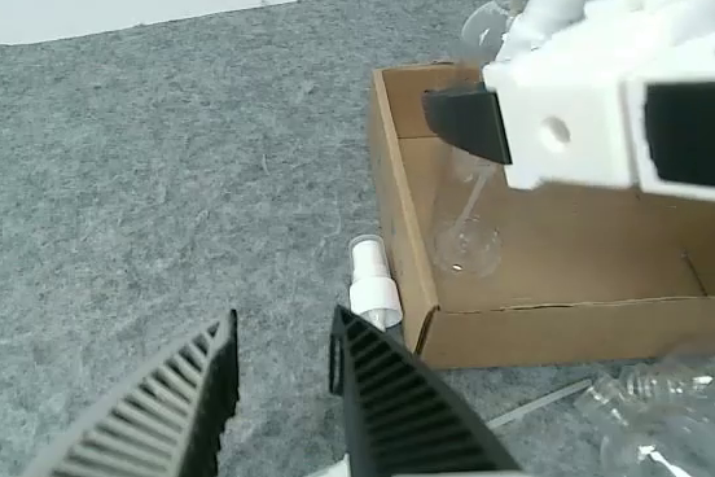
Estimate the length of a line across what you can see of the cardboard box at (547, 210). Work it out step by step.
Actual size ≈ 15.7 cm
Edge pixels: (381, 219), (705, 203)
Apparent size = √((705 − 381)² + (219 − 203)²) = 324 px
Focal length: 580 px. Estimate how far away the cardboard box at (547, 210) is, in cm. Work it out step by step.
Depth = focal length × actual size / apparent size = 580 × 15.7 / 324 = 28.1 cm
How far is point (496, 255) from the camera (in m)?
0.301
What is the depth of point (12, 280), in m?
0.300
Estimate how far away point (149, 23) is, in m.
0.459
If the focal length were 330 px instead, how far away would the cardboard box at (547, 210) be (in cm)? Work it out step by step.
Depth = focal length × actual size / apparent size = 330 × 15.7 / 324 = 16.0 cm
